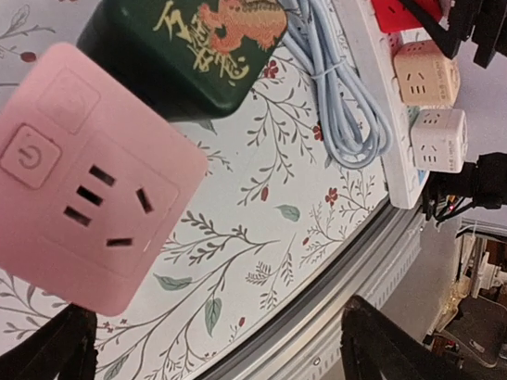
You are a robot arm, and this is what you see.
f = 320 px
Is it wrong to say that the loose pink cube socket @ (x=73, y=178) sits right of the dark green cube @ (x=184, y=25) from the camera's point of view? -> Yes.
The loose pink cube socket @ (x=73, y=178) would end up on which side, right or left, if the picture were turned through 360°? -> Left.
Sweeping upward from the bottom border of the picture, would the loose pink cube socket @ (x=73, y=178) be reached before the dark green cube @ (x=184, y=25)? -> Yes.
